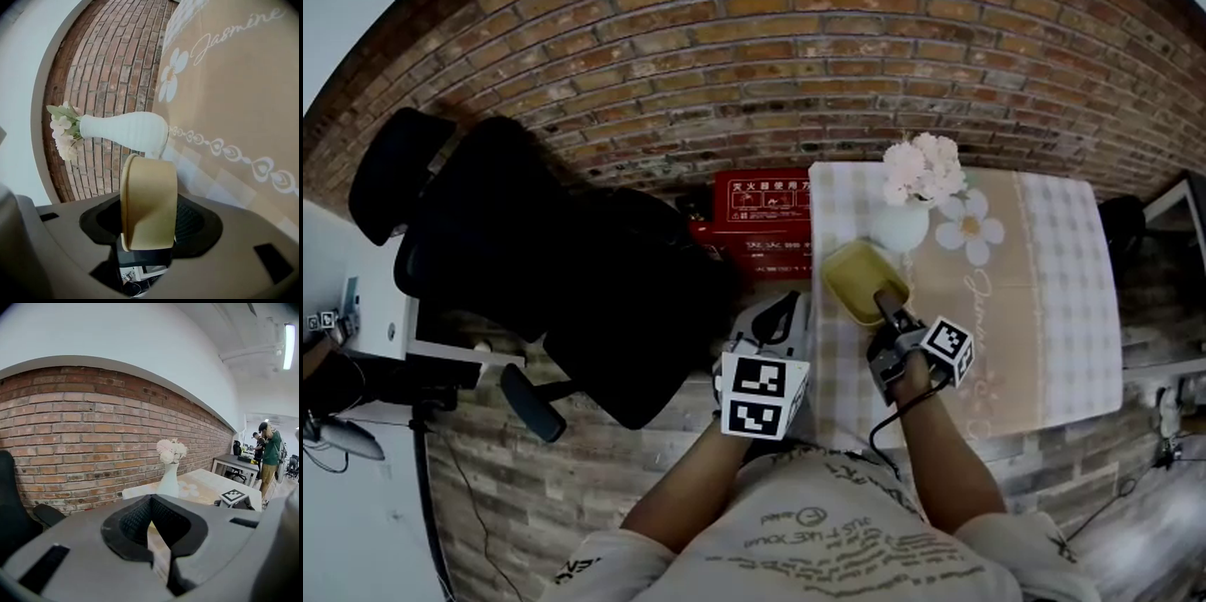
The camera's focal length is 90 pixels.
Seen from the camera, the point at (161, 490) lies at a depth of 0.371 meters.
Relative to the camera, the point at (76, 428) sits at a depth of 0.411 meters.
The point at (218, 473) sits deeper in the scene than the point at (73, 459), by 1.403 meters.
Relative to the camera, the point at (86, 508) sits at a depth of 0.508 meters.
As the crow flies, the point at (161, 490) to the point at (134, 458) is 0.336 meters.
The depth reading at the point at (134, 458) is 0.635 meters.
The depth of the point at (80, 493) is 0.475 meters.
